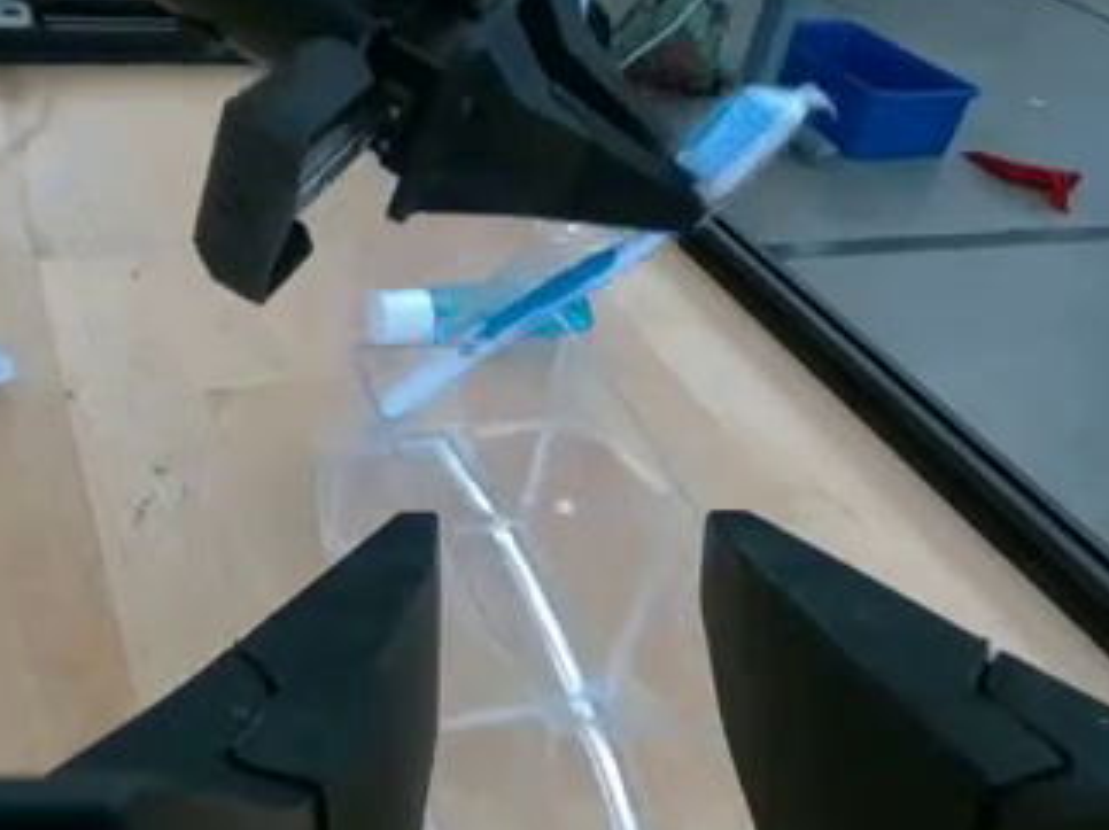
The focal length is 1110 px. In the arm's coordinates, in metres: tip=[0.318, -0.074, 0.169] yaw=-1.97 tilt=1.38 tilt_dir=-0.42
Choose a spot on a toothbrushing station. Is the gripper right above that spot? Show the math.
Toothbrushing station: pixel (511, 618)
Where the gripper would land: below the picture
Gap right in the picture ~ 0.026 m
Gap up in the picture ~ 0.161 m
Picture right, in the arm's axes = (cos(yaw), sin(yaw)) = (cos(-1.97), sin(-1.97)) = (-0.389, -0.921)
Picture up, in the arm's axes = (-sin(yaw), cos(yaw)) = (0.921, -0.389)
Move = gap right * picture right + gap up * picture up = 0.026 * (-0.389, -0.921) + 0.161 * (0.921, -0.389) = (0.138, -0.087) m
Target = tip + move = (0.318, -0.074) + (0.138, -0.087) = (0.456, -0.161) m
Distance to move = sqrt(0.138**2 + (-0.087)**2) = 0.163 m
Lined up (within 0.02 m)? 0.163 >= 0.02, so no
